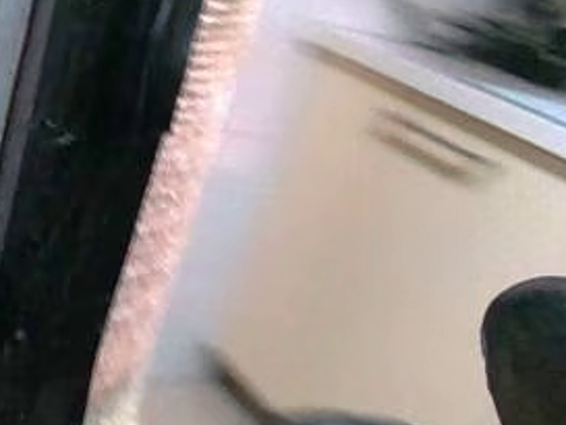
Q: From the camera, how far is the point at 69,210?
1) 28 cm 2) 19 cm 3) 13 cm 4) 9 cm
A: 4
Q: Any idea how far the point at 63,237 is from the point at 34,411? I need it in centimeters. No need to be exact.
A: 2 cm
Q: Estimate the distance from the camera to the point at 17,260.
1) 9 cm 2) 17 cm
A: 1
Q: Can you tell if the point at 63,237 is more than 4 cm away from the camera?
1) No 2) Yes
A: 2
Q: The black door seal seen at 73,262 is how far from the camera?
1) 6 cm 2) 9 cm
A: 2
Q: Please tell me the depth of the point at 496,392 as seen from the camera.
1) 39 cm 2) 10 cm 3) 20 cm 4) 5 cm
A: 2
Q: What's the range from the camera to the point at 104,351?
1) 20 cm 2) 2 cm 3) 10 cm 4) 5 cm
A: 3
